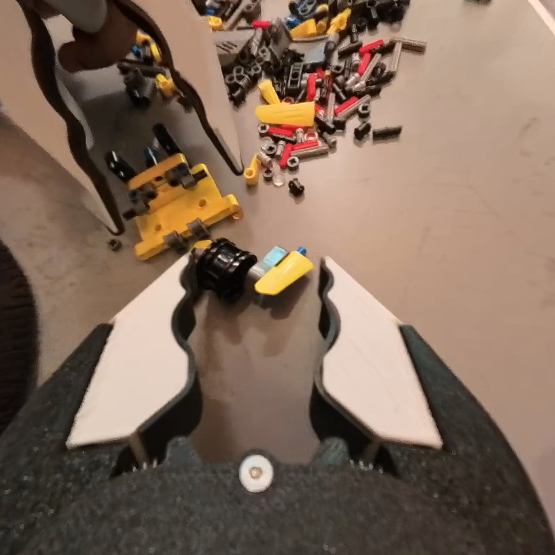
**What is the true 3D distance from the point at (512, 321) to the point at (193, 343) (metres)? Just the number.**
0.166

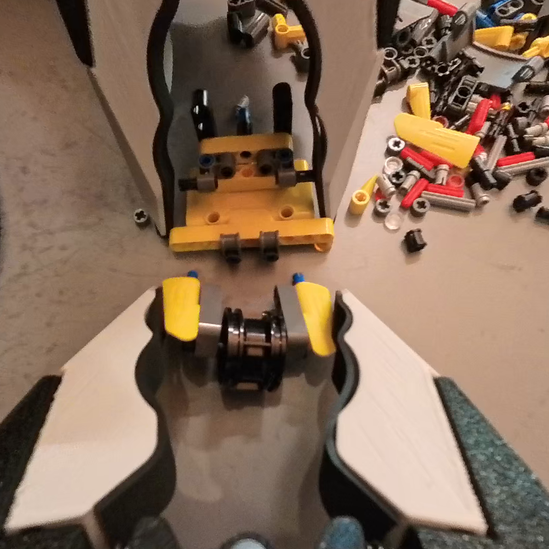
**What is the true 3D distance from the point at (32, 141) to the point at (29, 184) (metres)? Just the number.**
0.025

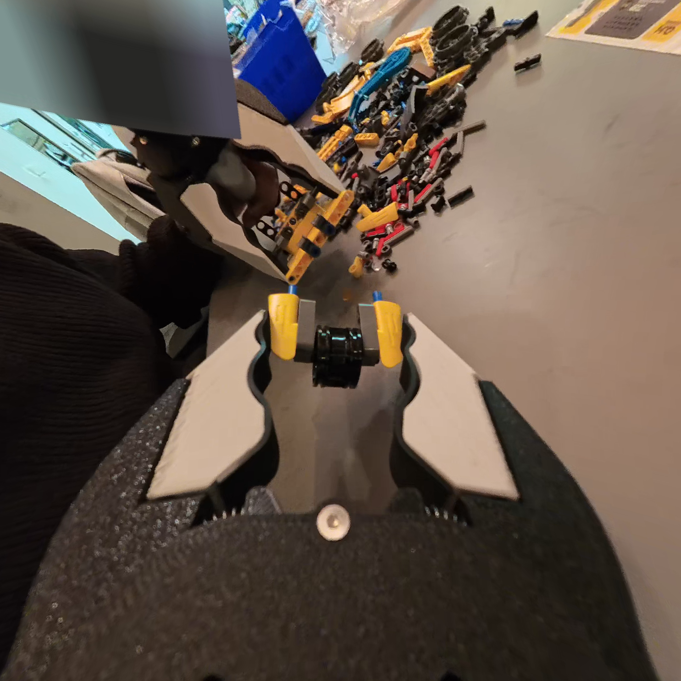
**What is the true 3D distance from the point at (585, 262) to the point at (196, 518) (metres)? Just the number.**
0.174

